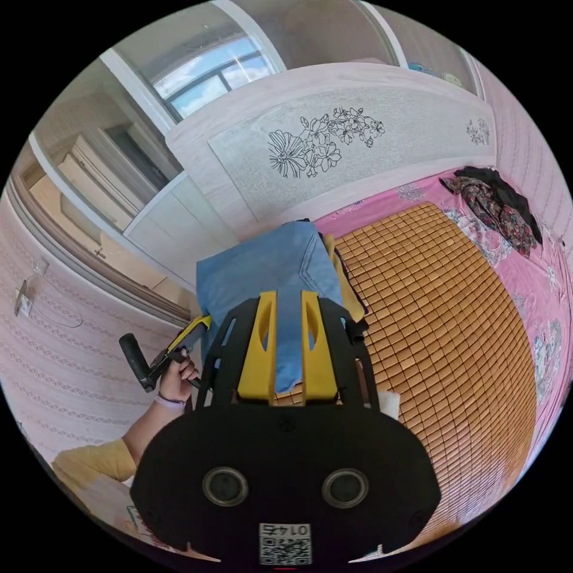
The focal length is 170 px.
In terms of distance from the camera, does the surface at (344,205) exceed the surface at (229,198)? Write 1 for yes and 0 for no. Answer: 1
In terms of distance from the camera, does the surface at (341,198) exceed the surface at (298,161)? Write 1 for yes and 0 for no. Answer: 1
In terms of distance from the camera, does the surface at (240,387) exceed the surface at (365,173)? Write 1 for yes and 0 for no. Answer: 0
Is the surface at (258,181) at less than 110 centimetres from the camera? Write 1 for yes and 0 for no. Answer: 1
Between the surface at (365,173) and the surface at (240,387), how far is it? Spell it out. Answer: seventy-one centimetres
